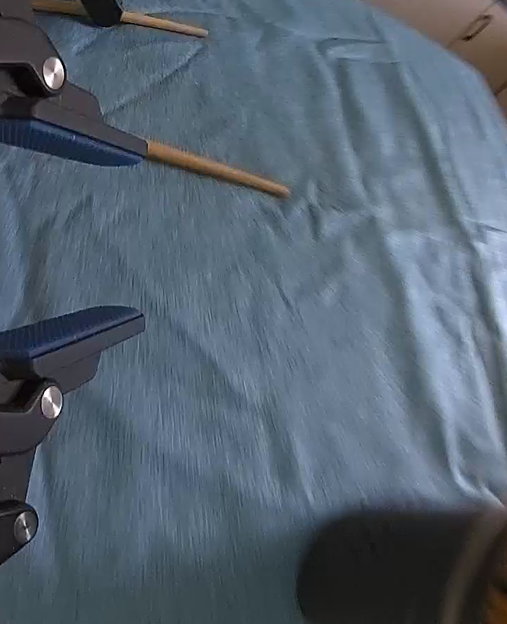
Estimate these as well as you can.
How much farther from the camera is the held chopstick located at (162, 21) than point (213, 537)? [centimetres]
6.1 cm.
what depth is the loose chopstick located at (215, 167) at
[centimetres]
20.5 cm.
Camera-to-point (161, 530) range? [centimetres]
15.0 cm.
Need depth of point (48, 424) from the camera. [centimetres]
7.9 cm.
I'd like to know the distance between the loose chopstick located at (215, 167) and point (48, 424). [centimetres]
16.0 cm.
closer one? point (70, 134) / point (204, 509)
Point (70, 134).
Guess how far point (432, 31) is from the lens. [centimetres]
102.6 cm.
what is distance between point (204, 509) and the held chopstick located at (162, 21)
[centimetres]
27.0 cm.
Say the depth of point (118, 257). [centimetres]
17.3 cm.
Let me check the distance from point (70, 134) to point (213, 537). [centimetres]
15.4 cm.
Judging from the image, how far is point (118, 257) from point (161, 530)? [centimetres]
11.4 cm.
